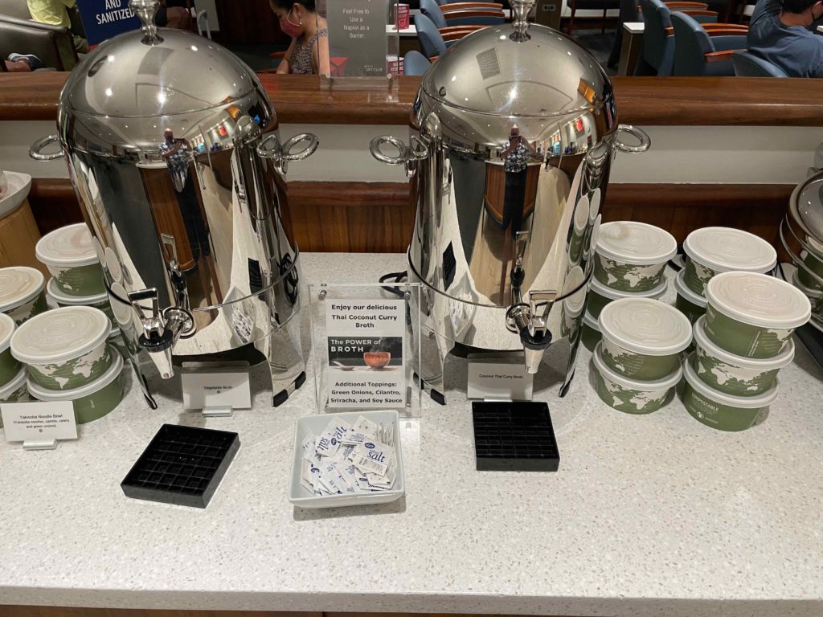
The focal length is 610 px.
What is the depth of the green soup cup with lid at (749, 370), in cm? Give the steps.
Edges: (692, 330), (793, 357)
Physical size ≈ 13.1 cm
Size in the image = √((793 - 692)² + (357 - 330)²) = 105 px
Depth = focal length · physical size / size in the image = 610 · 13.1 / 105 = 76.1 cm
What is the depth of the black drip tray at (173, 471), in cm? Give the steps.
Edges: (121, 487), (238, 434)
Physical size ≈ 15.5 cm
Size in the image = √((238 - 121)² + (487 - 434)²) = 128 px
Depth = focal length · physical size / size in the image = 610 · 15.5 / 128 = 73.9 cm
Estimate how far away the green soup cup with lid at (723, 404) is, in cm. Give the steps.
Edges: (680, 383), (768, 412)
Physical size ≈ 12.0 cm
Size in the image = √((768 - 680)² + (412 - 383)²) = 93 px
Depth = focal length · physical size / size in the image = 610 · 12.0 / 93 = 78.7 cm
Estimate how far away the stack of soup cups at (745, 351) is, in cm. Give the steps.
Edges: (768, 275), (714, 428)
Physical size ≈ 20.3 cm
Size in the image = √((768 - 714)² + (428 - 275)²) = 162 px
Depth = focal length · physical size / size in the image = 610 · 20.3 / 162 = 76.4 cm
